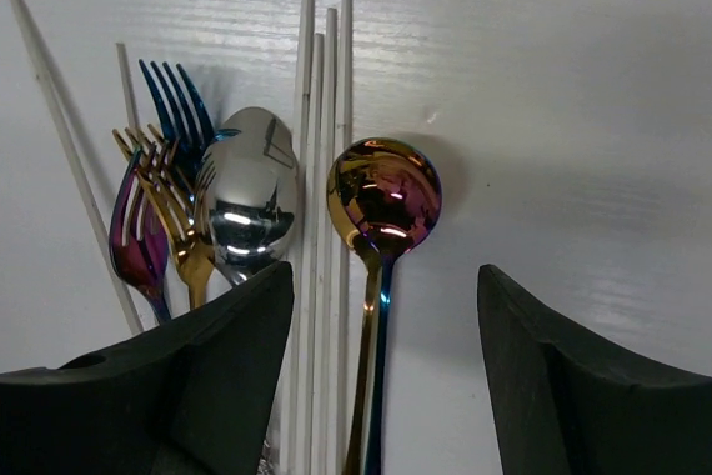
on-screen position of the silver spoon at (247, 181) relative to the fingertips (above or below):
above
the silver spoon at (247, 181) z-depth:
188 mm
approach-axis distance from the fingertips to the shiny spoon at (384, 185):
34 mm
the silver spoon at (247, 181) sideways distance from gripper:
54 mm to the left
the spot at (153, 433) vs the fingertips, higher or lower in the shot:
lower
